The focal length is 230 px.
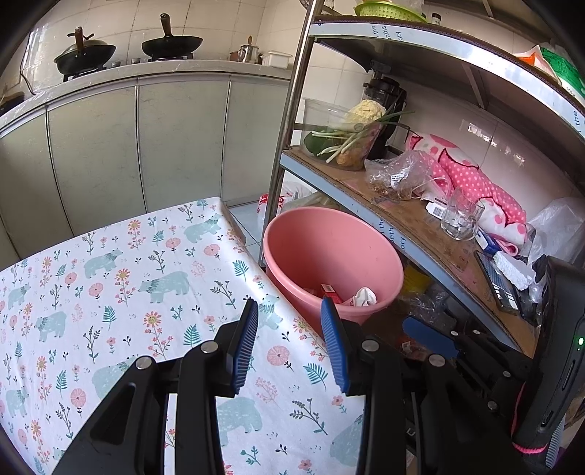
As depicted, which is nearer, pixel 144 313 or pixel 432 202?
pixel 144 313

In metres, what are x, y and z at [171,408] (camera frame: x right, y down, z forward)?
(-0.106, 0.143, 0.142)

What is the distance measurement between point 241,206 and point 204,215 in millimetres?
935

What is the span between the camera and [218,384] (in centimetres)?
6.3

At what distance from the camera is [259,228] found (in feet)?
3.548

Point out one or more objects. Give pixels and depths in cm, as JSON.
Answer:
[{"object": "metal shelf", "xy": [421, 234], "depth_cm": 37.1}, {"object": "bench", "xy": [110, 285], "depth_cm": 21.5}]

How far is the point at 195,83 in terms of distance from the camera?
0.658 m

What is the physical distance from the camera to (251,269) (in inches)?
10.85

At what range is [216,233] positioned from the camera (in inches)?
12.55

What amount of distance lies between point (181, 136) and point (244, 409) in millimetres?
970

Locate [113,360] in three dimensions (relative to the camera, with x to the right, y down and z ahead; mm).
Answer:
(-180, 114, 154)

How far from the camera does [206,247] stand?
0.300 metres

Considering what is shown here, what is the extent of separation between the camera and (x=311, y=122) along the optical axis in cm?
50.7

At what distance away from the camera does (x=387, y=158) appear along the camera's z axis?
2.265 ft

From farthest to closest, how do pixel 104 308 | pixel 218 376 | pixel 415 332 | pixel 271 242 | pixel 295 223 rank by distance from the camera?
pixel 295 223 → pixel 271 242 → pixel 104 308 → pixel 415 332 → pixel 218 376

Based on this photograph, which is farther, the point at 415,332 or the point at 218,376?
the point at 415,332

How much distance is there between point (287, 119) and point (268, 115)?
1.724ft

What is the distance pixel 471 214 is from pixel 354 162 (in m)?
0.315
